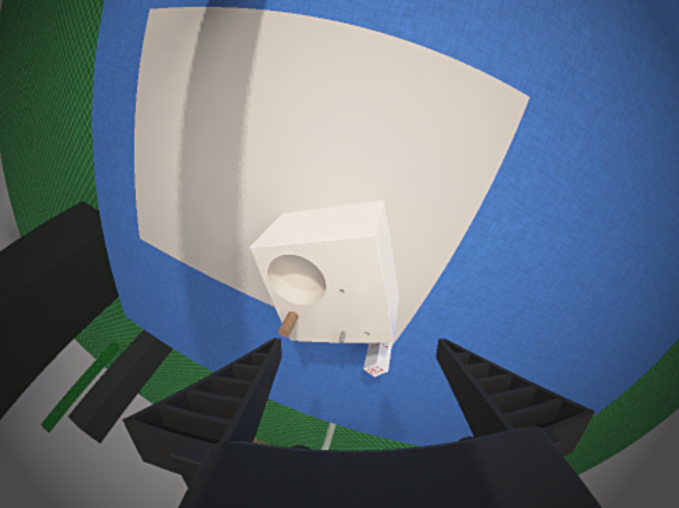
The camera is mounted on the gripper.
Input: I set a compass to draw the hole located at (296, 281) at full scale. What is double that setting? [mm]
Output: 53
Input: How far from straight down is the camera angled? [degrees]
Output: 34
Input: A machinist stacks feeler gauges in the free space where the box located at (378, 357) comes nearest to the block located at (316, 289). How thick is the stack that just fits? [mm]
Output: 52
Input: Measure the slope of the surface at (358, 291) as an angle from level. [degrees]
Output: 0
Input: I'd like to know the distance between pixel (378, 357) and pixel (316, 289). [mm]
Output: 114
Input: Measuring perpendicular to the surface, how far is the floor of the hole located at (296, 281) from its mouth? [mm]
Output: 19
